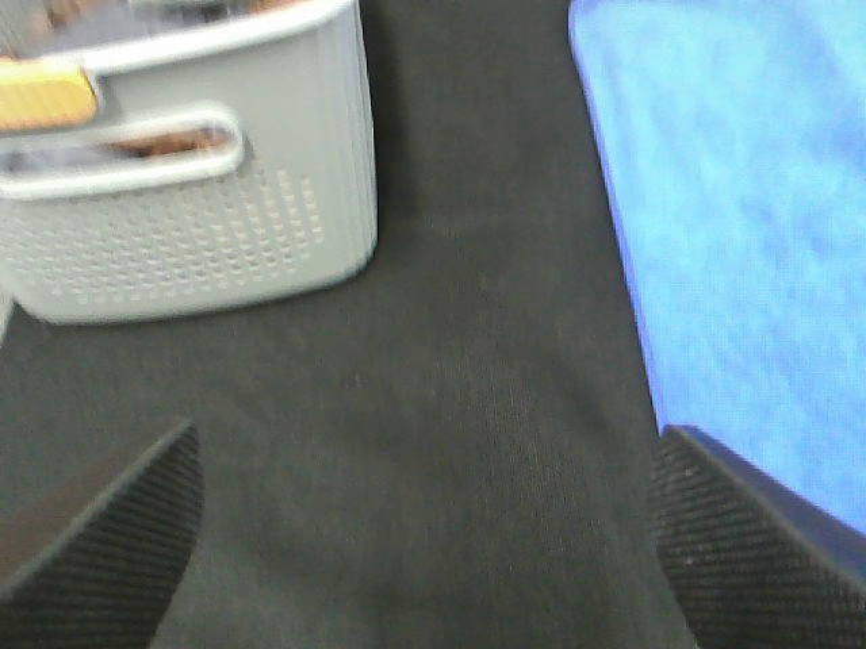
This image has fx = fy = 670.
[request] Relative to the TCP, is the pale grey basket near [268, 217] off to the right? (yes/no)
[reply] no
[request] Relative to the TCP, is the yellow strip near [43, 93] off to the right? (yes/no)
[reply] no
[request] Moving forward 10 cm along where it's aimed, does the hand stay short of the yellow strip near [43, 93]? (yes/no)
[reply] yes
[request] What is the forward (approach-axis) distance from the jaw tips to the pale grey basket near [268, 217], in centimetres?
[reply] 27
